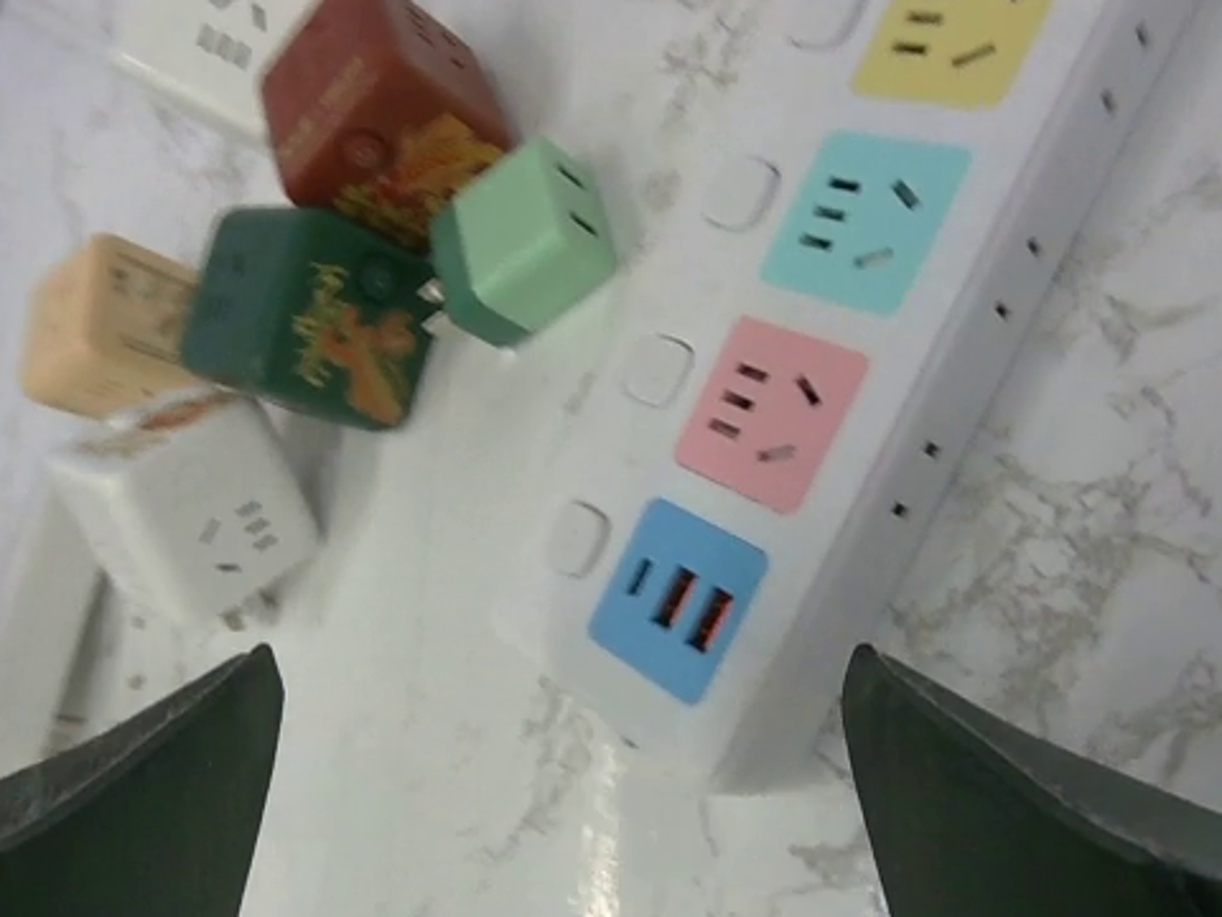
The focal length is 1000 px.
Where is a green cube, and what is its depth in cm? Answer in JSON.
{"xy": [523, 248], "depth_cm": 26.5}
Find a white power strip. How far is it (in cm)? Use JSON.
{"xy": [836, 304], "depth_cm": 19.3}
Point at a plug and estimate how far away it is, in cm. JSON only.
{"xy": [388, 120], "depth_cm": 28.5}
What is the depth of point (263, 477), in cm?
31.6
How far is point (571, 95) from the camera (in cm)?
30.5
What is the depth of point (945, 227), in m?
0.18
